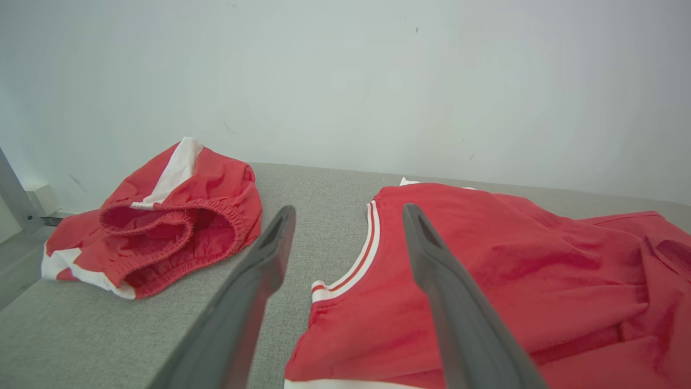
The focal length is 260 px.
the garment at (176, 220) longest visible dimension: 20.5 cm
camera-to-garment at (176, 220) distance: 23.8 cm
